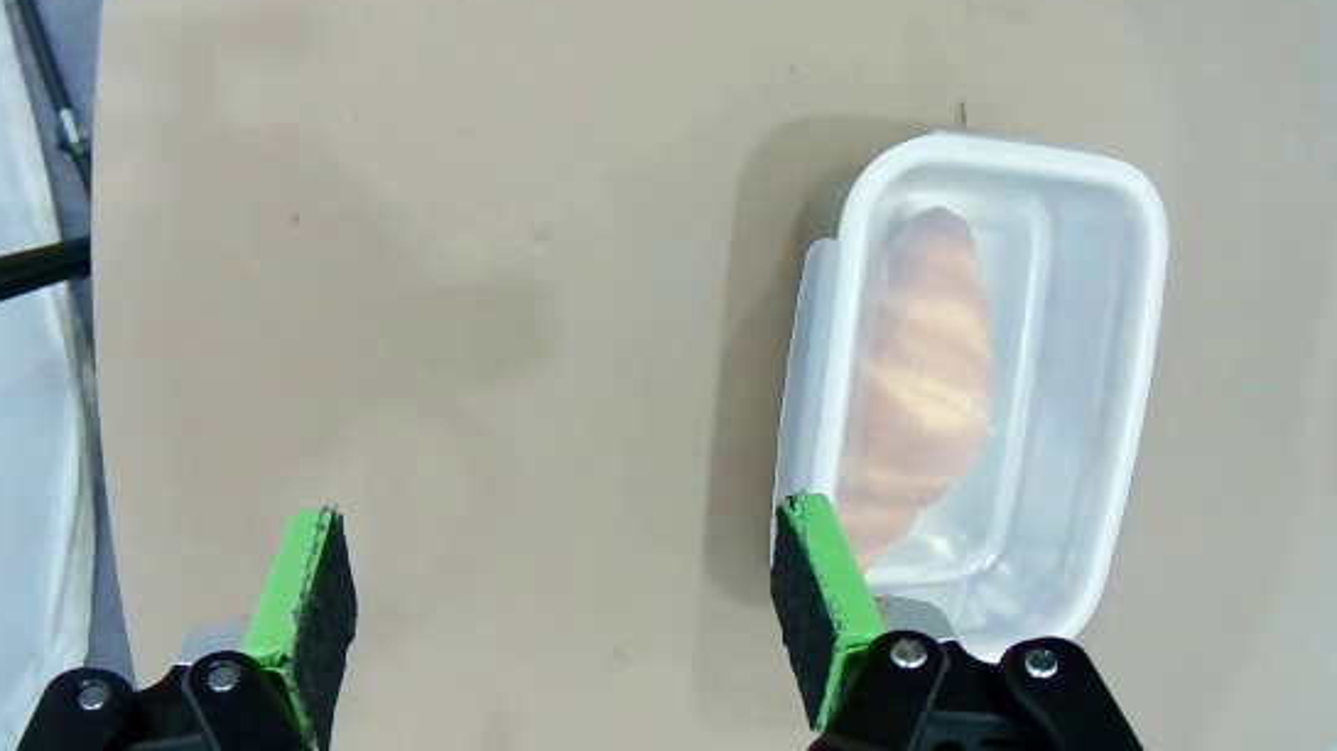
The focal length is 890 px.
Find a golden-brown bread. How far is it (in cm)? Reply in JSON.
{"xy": [916, 438], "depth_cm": 28.1}
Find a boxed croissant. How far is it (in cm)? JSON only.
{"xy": [975, 322], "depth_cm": 29.2}
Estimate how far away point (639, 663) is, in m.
0.33
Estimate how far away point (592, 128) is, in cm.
29.7
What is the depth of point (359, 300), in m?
0.29
